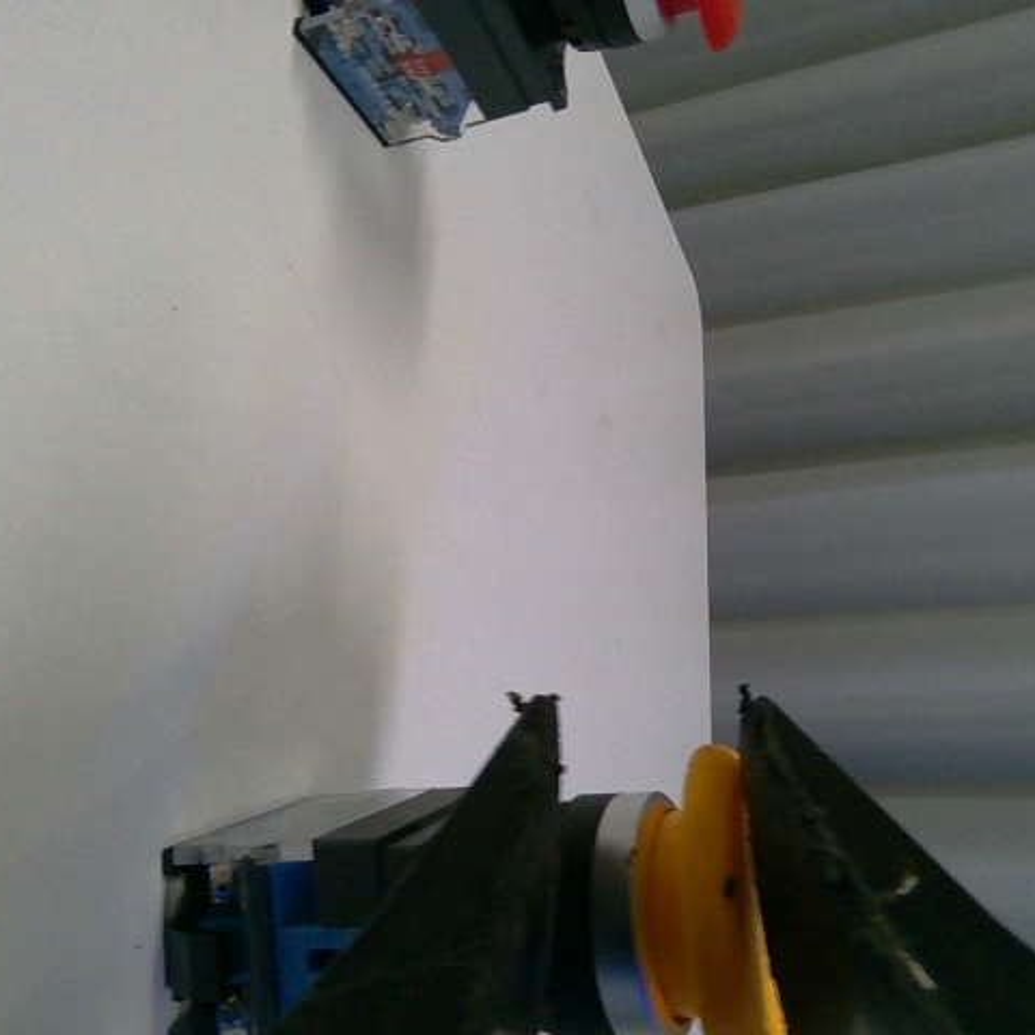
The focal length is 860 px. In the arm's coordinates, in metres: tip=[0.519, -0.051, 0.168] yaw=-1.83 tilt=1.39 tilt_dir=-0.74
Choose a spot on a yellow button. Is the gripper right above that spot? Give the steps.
Yellow button: pixel (701, 898)
Spot straight below the gripper: (170, 768)
Offset right in the picture: about -0.004 m
Offset up in the picture: about -0.021 m
Picture right, in the arm's axes = (cos(yaw), sin(yaw)) = (cos(-1.83), sin(-1.83)) = (-0.256, -0.967)
Picture up, in the arm's axes = (-sin(yaw), cos(yaw)) = (0.967, -0.256)
Move = offset right * picture right + offset up * picture up = -0.004 * (-0.256, -0.967) + (-0.021) * (0.967, -0.256) = (-0.019, 0.009) m
New position = tip + move = (0.519, -0.051) + (-0.019, 0.009) = (0.500, -0.042) m
Distance to move = sqrt((-0.019)^2 + 0.009^2) = 0.021 m
Lined up (within 0.02 m)? 0.021 >= 0.02, so no
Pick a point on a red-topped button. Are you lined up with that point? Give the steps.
Red-topped button: pixel (497, 54)
Spot straight below the gripper: (170, 768)
Offset right in the picture: about -0.015 m, after correcting for the viewing angle (in raw pixels, the point is right of the landing spot)
Offset up in the picture: about 0.122 m
Picture right, in the arm's axes = (cos(yaw), sin(yaw)) = (cos(-1.83), sin(-1.83)) = (-0.256, -0.967)
Picture up, in the arm's axes = (-sin(yaw), cos(yaw)) = (0.967, -0.256)
Move = offset right * picture right + offset up * picture up = -0.015 * (-0.256, -0.967) + 0.122 * (0.967, -0.256) = (0.122, -0.017) m
New position = tip + move = (0.519, -0.051) + (0.122, -0.017) = (0.641, -0.068) m
Distance to move = sqrt(0.122^2 + (-0.017)^2) = 0.123 m
Lined up (within 0.02 m)? 0.123 >= 0.02, so no
